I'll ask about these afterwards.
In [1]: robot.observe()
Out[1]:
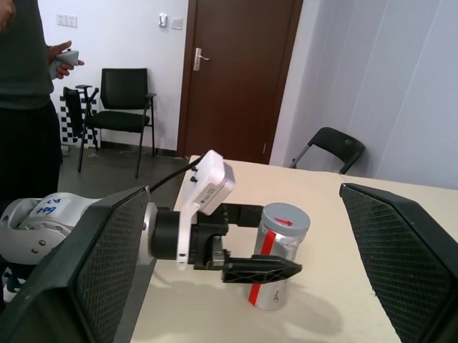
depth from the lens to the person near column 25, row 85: 0.85 metres.
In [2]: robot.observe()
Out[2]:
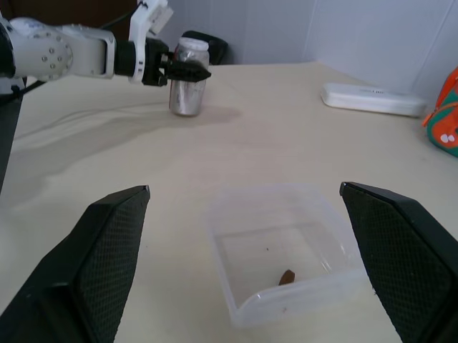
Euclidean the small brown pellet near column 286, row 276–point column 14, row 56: 0.34 metres.
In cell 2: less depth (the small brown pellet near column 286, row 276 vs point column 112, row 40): The small brown pellet near column 286, row 276.
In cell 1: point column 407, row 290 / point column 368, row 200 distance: 0.03 metres.
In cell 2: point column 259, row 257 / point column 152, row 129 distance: 0.29 metres.
